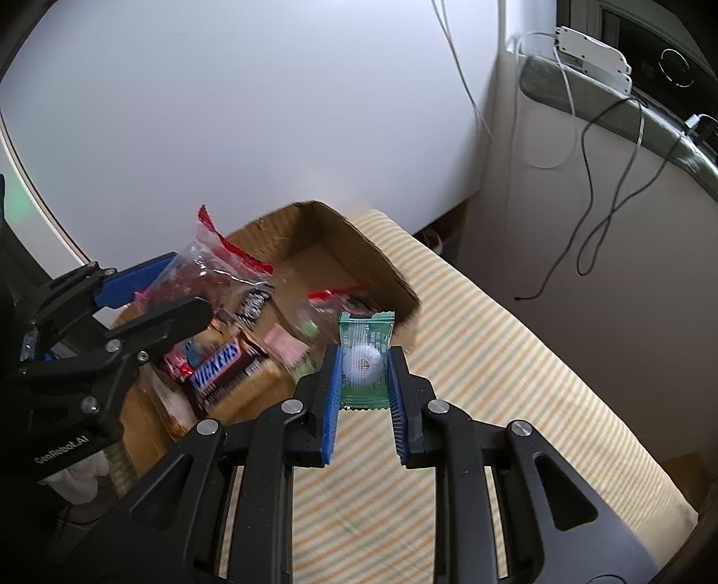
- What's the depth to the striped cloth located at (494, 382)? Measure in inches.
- 7.8 in
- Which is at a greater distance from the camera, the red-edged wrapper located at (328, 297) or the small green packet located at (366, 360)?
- The red-edged wrapper
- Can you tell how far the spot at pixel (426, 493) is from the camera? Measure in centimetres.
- 15.5 cm
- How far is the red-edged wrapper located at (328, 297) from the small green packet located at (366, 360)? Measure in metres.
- 0.123 m
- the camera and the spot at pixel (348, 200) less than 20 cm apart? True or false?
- False
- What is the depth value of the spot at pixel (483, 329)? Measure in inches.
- 8.9 in
